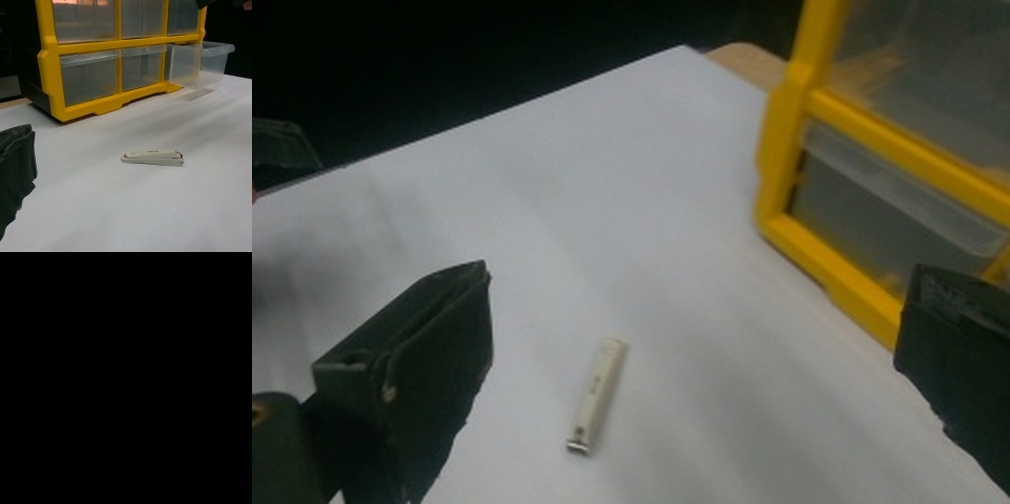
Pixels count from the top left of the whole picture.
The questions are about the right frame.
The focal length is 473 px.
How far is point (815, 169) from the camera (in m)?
0.284
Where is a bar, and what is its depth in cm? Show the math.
Position in the image: (595, 393)
Edges: (578, 451), (616, 340)
Apparent size = √((616 − 578)² + (451 − 340)²) = 117 px
Physical size ≈ 6.6 cm
Depth = focal length × physical size ÷ apparent size = 473 × 6.6 ÷ 117 = 26.7 cm
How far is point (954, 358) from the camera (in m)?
0.073
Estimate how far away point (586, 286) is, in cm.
31.7
